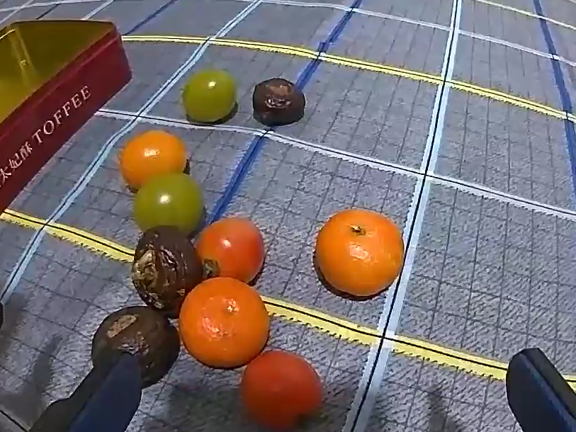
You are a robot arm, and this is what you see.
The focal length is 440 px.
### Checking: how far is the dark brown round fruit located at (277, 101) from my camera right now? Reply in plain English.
It's 26.9 cm away.

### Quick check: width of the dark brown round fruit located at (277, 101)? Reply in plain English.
3.5 cm, roughly.

